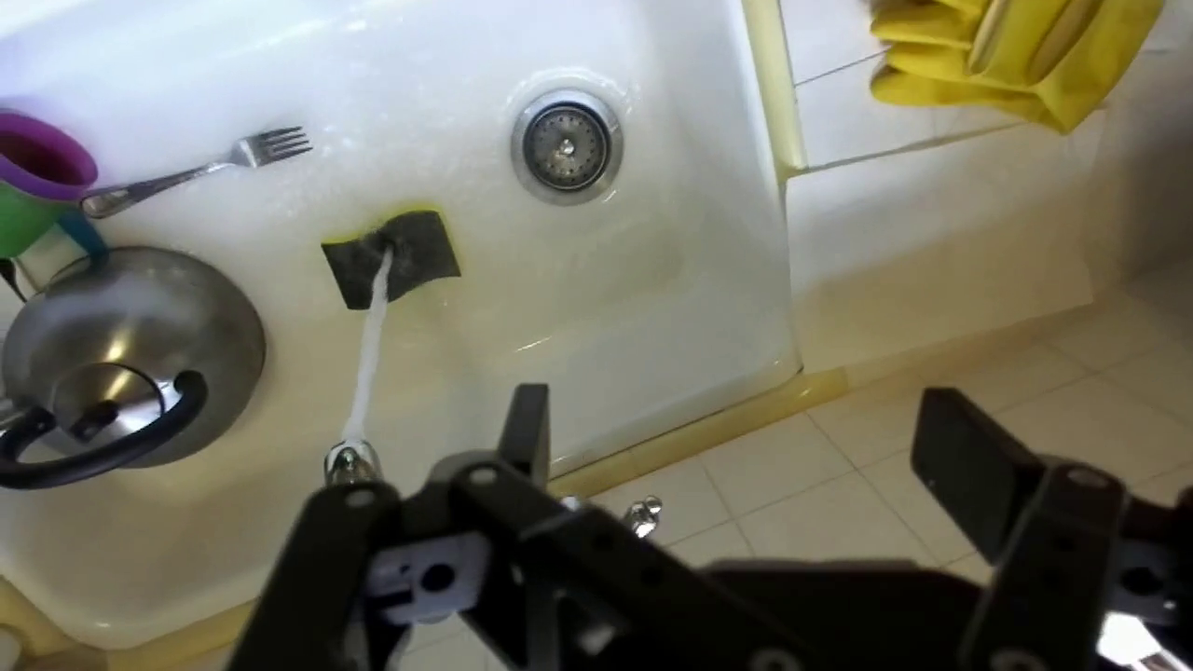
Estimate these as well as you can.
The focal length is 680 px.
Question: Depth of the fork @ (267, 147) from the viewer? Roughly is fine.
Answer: 61 cm.

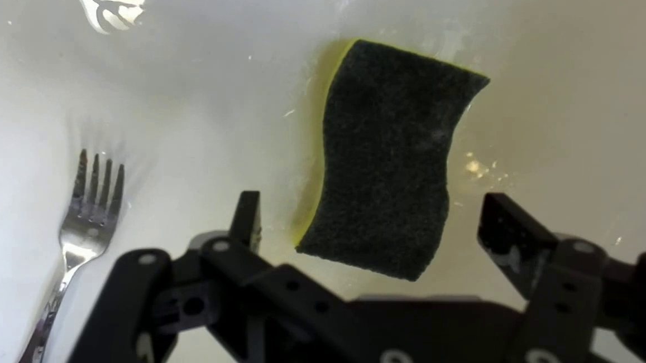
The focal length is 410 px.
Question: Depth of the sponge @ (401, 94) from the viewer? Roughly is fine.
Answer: 21 cm.

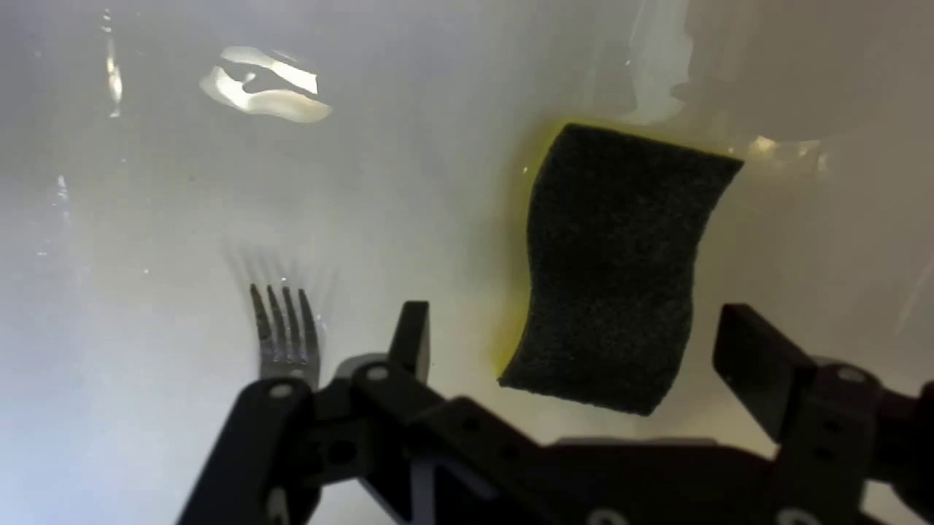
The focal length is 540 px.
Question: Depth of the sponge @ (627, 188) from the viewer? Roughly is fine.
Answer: 21 cm.

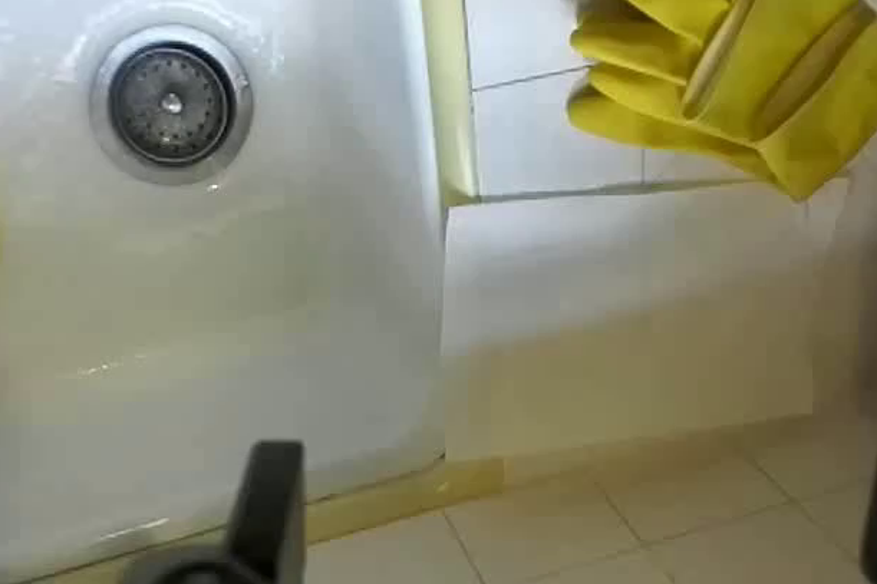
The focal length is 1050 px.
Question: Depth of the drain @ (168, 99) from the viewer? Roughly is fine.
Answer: 74 cm.

